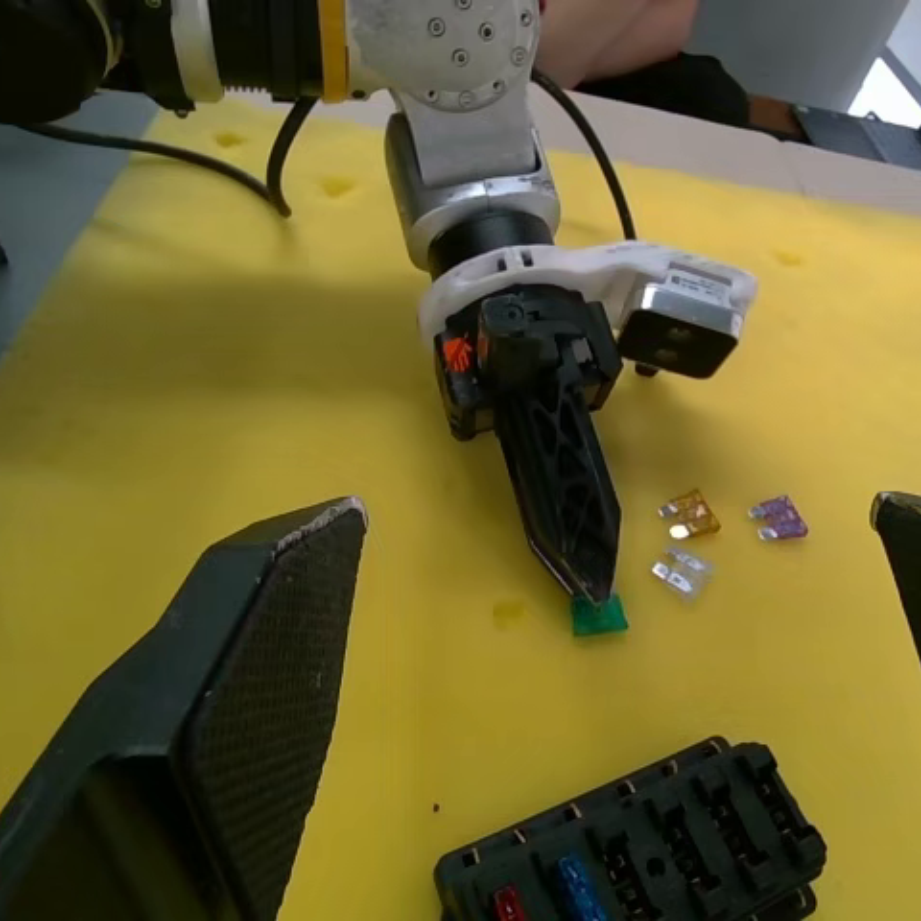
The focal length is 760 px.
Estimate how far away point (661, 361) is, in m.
0.29
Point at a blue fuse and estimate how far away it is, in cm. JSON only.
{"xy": [574, 887], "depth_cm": 17.3}
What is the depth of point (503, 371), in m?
0.24
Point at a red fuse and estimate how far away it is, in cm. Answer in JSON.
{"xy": [505, 893], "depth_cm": 17.3}
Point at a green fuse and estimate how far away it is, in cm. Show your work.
Location: (595, 618)
Edge pixels: (572, 617), (622, 612)
Size in the image = sqrt((622 - 572)^2 + (617 - 612)^2) = 50 px
Actual size: about 1.7 cm
Distance = focal length * actual size / size in the image = 760 * 1.7 / 50 = 25.8 cm
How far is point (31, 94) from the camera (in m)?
0.22
